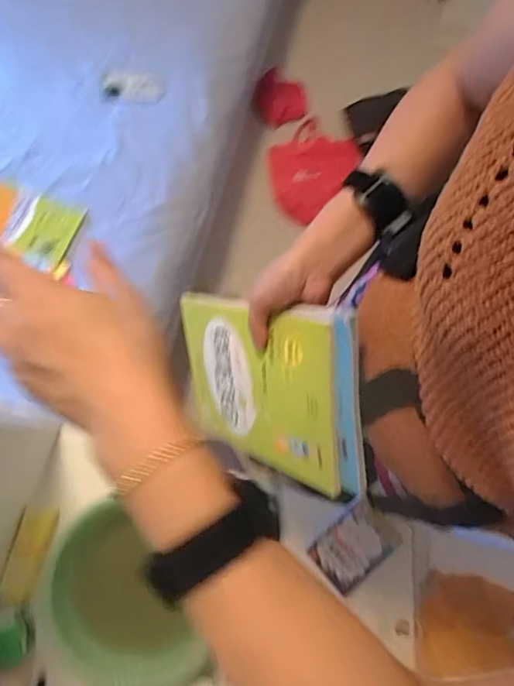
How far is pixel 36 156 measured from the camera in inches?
49.62

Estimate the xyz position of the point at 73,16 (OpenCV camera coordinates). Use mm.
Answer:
(-552, -979, 1521)

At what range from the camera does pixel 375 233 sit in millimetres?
449

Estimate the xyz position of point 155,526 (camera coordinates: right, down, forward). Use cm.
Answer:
(-4.5, 8.2, 22.6)

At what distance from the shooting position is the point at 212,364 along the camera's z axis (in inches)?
23.25

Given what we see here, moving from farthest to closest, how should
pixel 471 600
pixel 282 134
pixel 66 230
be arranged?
pixel 282 134
pixel 66 230
pixel 471 600

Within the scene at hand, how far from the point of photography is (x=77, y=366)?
0.243 metres

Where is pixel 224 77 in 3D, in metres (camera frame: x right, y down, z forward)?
(-0.093, -0.752, 1.433)

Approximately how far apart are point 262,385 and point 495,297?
0.951ft

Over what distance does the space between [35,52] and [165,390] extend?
66.12 inches

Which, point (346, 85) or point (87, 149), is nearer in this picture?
point (87, 149)

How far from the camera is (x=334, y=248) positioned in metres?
0.450

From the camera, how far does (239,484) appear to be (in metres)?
0.248

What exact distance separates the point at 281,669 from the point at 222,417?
39.8 cm

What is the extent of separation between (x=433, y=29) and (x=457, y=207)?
1930mm

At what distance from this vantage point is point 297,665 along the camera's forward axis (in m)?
0.205

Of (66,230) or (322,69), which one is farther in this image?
(322,69)

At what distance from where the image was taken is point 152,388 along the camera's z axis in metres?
0.239

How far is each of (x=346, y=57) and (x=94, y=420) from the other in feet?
6.279

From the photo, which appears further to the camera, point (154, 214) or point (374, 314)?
point (154, 214)

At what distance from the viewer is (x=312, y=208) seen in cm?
163.7

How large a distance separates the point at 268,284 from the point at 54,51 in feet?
4.939

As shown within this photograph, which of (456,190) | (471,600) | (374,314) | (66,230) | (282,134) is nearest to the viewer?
(456,190)
